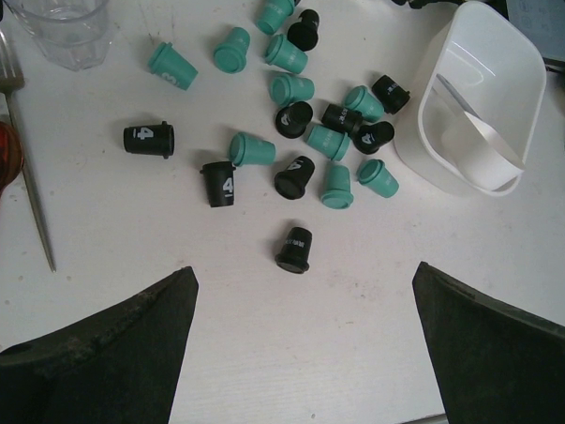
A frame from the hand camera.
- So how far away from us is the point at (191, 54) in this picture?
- 39.9 centimetres
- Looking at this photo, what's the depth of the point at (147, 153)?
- 35.3 centimetres
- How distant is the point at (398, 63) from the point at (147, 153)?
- 35.1 centimetres
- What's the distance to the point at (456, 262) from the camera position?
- 47.8 centimetres
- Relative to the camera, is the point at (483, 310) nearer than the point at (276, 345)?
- yep
